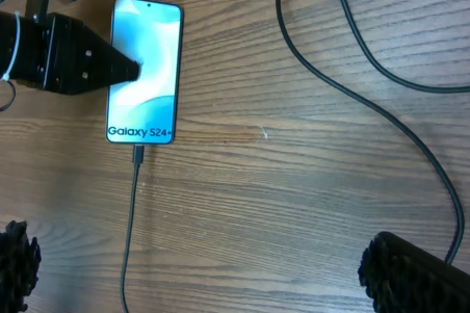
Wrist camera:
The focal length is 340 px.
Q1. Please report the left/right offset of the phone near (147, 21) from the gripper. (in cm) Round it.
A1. Left 7 centimeters.

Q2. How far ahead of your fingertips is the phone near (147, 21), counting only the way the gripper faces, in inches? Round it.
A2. 13 inches.

